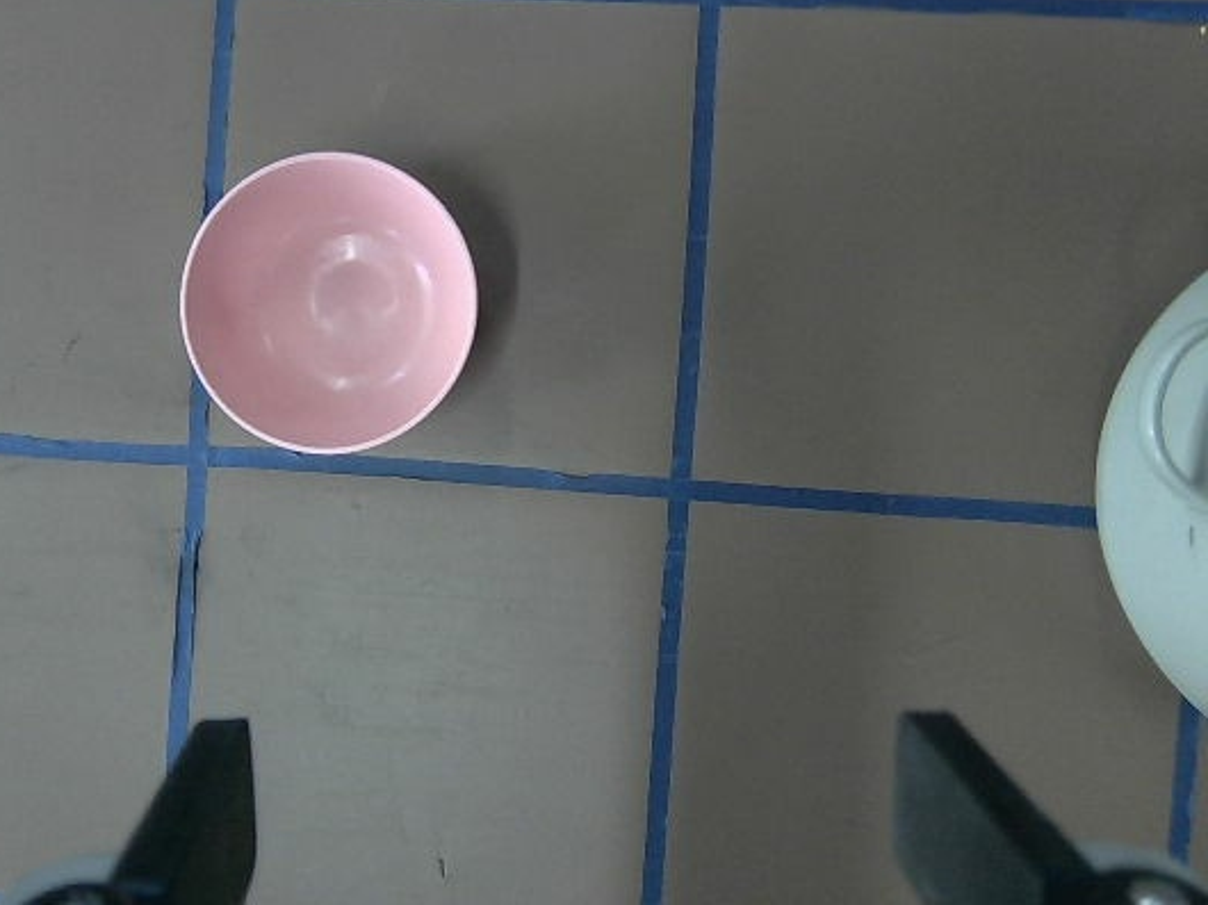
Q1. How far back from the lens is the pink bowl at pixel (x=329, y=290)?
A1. 52.1 cm, roughly.

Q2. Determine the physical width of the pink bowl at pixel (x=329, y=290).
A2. Somewhere near 13.3 cm.

